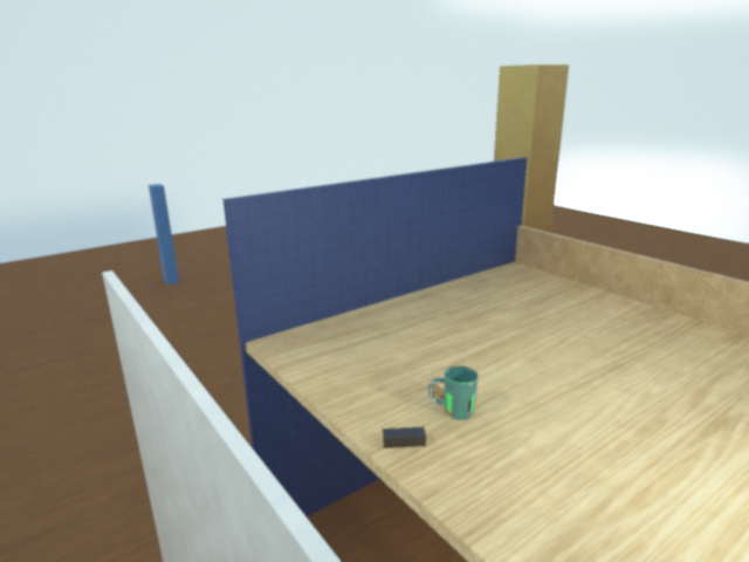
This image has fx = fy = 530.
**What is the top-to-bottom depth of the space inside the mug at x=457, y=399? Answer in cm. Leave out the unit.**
8.6

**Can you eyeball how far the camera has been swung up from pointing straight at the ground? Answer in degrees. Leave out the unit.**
69

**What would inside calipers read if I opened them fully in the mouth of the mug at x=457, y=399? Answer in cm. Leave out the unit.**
6.8

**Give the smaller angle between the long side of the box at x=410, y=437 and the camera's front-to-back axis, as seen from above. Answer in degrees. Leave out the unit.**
87

